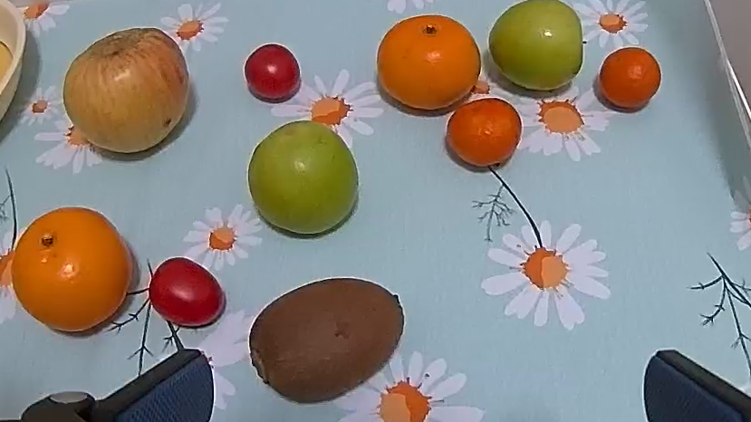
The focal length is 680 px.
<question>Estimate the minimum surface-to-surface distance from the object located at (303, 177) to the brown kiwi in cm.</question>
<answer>About 4.1 centimeters</answer>
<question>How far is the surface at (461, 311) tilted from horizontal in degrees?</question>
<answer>About 0 deg</answer>
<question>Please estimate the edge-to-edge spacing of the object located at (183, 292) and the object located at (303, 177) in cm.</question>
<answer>About 3.9 centimeters</answer>
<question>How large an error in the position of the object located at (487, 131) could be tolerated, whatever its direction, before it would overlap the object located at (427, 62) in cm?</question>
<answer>About 2.1 centimeters</answer>
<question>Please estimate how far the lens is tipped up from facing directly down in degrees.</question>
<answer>About 35 deg</answer>
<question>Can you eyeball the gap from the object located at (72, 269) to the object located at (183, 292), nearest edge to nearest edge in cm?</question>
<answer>About 1.1 centimeters</answer>
